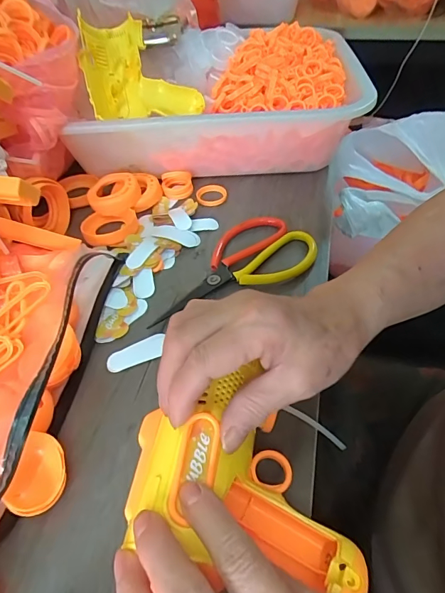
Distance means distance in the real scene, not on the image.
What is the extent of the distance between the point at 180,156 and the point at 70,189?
0.143 m

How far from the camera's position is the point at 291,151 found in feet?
1.443

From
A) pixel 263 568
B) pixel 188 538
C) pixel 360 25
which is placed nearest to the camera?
pixel 263 568

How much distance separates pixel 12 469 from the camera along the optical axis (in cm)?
22.2

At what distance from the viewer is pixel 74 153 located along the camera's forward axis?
1.517 ft

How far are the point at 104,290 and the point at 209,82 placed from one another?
32.7 cm

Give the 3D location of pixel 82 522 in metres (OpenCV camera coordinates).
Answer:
(-0.085, 0.137, 0.246)

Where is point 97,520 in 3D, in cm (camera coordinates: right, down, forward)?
(-7.6, 13.6, 24.6)

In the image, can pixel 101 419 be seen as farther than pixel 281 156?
No

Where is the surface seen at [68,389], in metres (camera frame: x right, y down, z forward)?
(-0.116, 0.070, 0.305)

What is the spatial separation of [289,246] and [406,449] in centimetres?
21.0

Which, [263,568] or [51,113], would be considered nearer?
[263,568]

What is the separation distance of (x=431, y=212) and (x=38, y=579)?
35.6cm

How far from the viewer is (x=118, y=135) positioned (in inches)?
16.39

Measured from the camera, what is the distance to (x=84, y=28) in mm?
442

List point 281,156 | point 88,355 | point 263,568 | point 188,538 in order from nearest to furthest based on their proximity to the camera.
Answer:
point 263,568 < point 188,538 < point 88,355 < point 281,156

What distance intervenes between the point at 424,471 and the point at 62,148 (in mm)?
480

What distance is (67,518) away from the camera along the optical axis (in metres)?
0.248

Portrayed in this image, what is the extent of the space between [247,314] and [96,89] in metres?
0.352

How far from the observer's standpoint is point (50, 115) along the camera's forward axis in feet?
1.283

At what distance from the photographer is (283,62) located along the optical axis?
0.466 m

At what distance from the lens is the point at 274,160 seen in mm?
455
